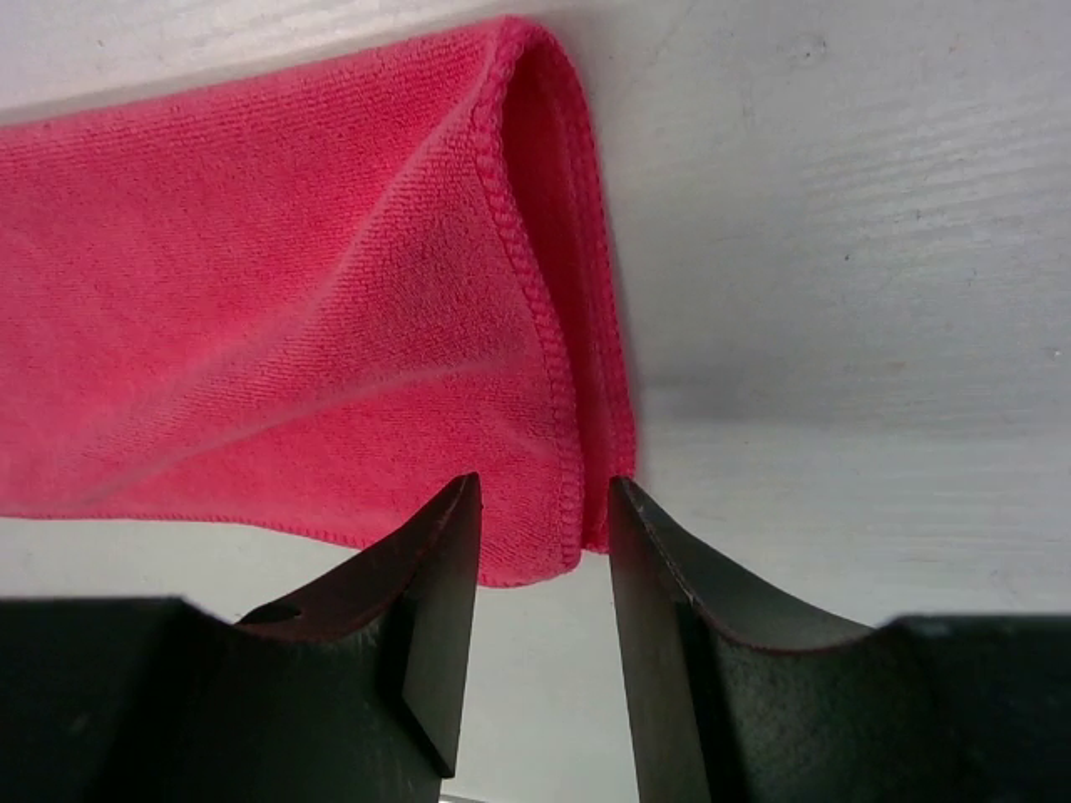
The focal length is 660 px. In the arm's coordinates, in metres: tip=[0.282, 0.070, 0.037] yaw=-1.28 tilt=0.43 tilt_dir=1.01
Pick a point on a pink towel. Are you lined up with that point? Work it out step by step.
Pink towel: at (307, 293)
Spot straight below the gripper: (566, 443)
Error right in the image ≈ -0.070 m
Error up in the image ≈ 0.030 m
Image right, in the arm's axes = (cos(yaw), sin(yaw)) = (cos(-1.28), sin(-1.28)) = (0.287, -0.958)
Image up, in the arm's axes = (-sin(yaw), cos(yaw)) = (0.958, 0.287)
Move = error right · image right + error up · image up = -0.070 · (0.287, -0.958) + 0.030 · (0.958, 0.287) = (0.009, 0.076) m
New position = tip + move = (0.282, 0.070) + (0.009, 0.076) = (0.291, 0.146) m
Distance to move = √(0.009² + 0.076²) = 0.077 m
Lined up (within 0.02 m)? 0.077 ≥ 0.02, so no
